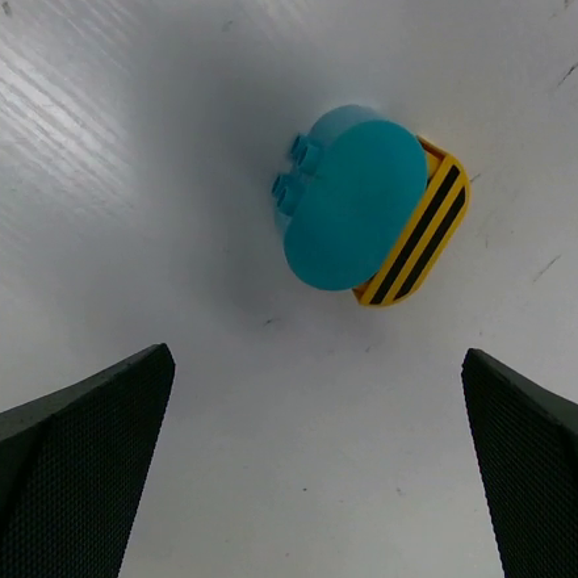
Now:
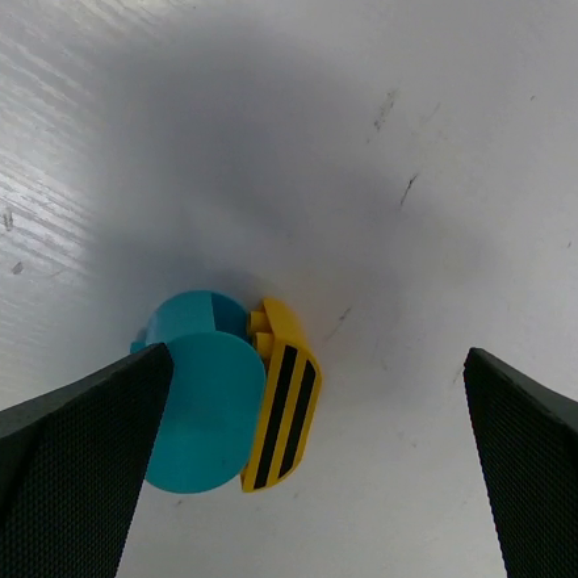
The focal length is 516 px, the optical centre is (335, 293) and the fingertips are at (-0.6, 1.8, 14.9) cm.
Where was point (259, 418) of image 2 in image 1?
[403, 230]
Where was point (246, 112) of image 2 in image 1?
out of view
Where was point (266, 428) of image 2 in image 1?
[404, 244]
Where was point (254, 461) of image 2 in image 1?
[380, 275]
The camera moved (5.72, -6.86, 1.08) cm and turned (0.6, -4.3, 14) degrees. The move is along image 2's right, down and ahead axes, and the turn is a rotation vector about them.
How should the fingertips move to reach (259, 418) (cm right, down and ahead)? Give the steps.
In image 1: (403, 230)
Lens distortion: small
With the camera's turn undone = (403, 230) rotated by (-0.6, 4.3, -14) degrees = (425, 215)
Disparity in y = 215 − 418 = -203 px
Pixels from centre = 215 − 293 = -78 px
Depth = (focal length × move down − pixels from centre × move ahead) ÷ disparity = (516 × (-6.86) − (-78) × 1.08) ÷ (-203) = (-3539.76 − (-84.24)) ÷ (-203) = -3455.52 ÷ (-203) = 17.0 cm
Right of the camera = (x − centre x) × depth ÷ focal length = (259 − 335) × 17.0 ÷ 516 = -2.5 cm
Down from the camera = (y − centre y) × depth ÷ focal length = (418 − 293) × 17.0 ÷ 516 = 4.1 cm
Offset = (right, down, depth) − fingertips = (-2.5, 4.1, 17.0) − (-0.6, 1.8, 14.9) = (-1.9, 2.3, 2.1) cm
Between the fingers? no
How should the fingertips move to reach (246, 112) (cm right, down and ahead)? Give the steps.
In image 1: out of view, so can't triangulate
Estimated depth ≈ 16.2 cm
Right of the camera = (x − centre x) × depth ÷ focal length = (246 − 335) × 16.2 ÷ 516 = -2.8 cm
Down from the camera = (y − centre y) × depth ÷ focal length = (112 − 293) × 16.2 ÷ 516 = -5.7 cm
Offset = (right, down, depth) − fingertips = (-2.8, -5.7, 16.2) − (-0.6, 1.8, 14.9) = (-2.2, -7.5, 1.3) cm
Between the fingers? no
